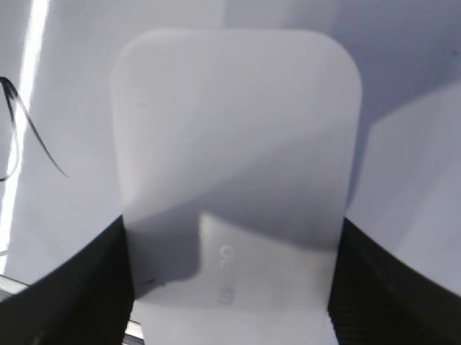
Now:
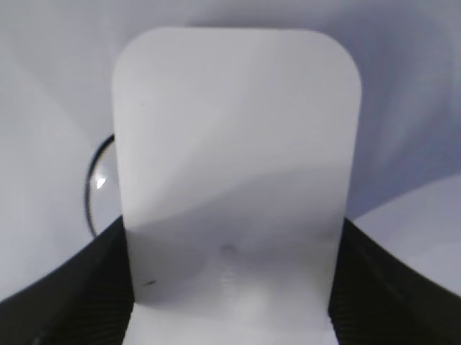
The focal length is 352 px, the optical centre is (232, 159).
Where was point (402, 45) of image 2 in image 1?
out of view
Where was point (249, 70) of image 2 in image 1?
out of view
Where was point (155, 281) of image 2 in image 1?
moved
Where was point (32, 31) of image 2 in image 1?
out of view
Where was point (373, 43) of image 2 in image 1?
out of view
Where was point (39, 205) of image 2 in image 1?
out of view
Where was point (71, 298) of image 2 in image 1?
on the gripper
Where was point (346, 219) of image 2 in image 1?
on the gripper
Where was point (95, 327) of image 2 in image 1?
on the gripper
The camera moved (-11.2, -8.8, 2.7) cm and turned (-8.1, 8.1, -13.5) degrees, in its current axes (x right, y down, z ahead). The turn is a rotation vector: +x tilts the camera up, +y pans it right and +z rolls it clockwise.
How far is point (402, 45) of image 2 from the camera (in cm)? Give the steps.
Match in image 1: out of view, so can't triangulate
Depth ≈ 10.7 cm
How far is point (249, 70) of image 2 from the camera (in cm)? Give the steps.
Match in image 1: out of view, so can't triangulate
Depth ≈ 8.7 cm
